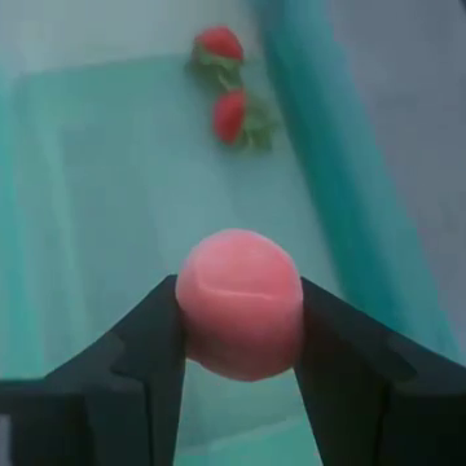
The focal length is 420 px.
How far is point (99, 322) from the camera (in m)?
0.221
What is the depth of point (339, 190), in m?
0.237
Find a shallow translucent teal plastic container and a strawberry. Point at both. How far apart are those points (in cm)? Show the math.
Shallow translucent teal plastic container: at (104, 179), depth ≈ 24.3 cm
Strawberry: at (242, 122), depth ≈ 24.3 cm
Offset across the image ≈ 8.7 cm
Depth offset = 24.3 - 24.3 = 0.0 cm
Straight-line distance = √(offset across the image² + depth offset²) = √(8.7² + 0.0²) = 8.7 cm
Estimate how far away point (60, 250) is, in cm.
22.9
